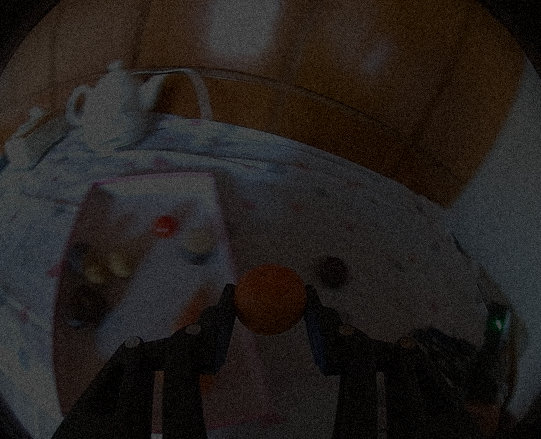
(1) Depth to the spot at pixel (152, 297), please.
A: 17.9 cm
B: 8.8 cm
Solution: A: 17.9 cm
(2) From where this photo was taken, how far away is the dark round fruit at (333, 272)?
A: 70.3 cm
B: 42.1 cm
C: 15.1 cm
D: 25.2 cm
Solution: D: 25.2 cm
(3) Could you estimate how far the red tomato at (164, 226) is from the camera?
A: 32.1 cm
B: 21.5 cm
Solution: B: 21.5 cm
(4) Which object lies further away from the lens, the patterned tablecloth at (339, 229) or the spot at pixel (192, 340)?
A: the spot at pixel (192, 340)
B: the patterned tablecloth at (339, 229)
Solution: B: the patterned tablecloth at (339, 229)
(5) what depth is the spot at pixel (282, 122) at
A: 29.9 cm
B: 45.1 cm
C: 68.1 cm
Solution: B: 45.1 cm
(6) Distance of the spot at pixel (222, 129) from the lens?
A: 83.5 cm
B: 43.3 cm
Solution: B: 43.3 cm
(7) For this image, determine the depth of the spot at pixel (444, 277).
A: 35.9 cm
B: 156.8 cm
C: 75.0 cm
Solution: A: 35.9 cm
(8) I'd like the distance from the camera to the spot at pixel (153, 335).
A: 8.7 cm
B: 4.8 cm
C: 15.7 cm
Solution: C: 15.7 cm
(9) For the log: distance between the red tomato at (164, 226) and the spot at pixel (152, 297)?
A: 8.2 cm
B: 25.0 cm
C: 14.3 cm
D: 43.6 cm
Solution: A: 8.2 cm
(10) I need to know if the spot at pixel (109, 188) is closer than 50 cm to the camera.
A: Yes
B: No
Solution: A: Yes
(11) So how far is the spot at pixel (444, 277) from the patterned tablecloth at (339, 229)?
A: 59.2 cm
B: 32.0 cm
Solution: B: 32.0 cm
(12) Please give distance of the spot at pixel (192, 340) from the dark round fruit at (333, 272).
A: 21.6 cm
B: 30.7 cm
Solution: A: 21.6 cm
